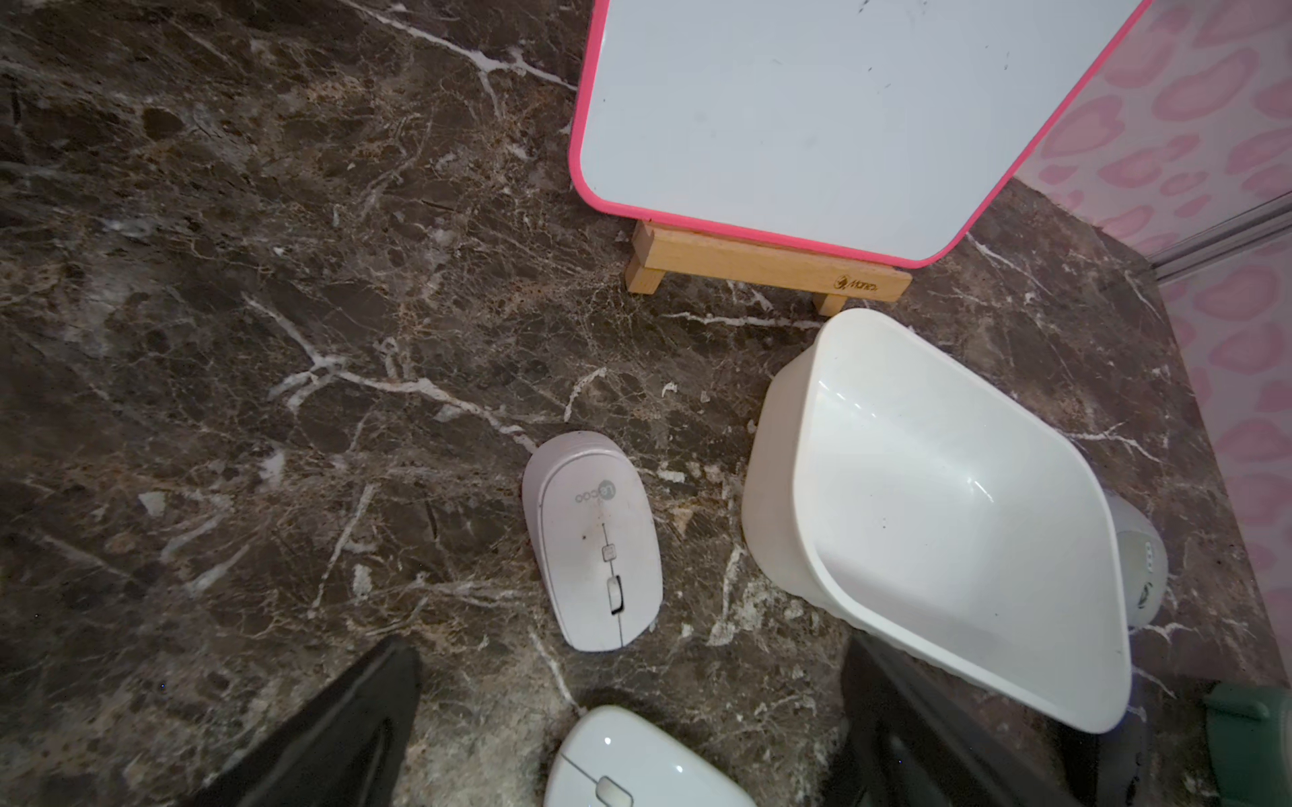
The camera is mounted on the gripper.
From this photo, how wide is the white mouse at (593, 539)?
The breadth of the white mouse at (593, 539) is about 5.8 centimeters.
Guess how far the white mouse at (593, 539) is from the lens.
The camera sees the white mouse at (593, 539) at a depth of 20.6 centimeters.
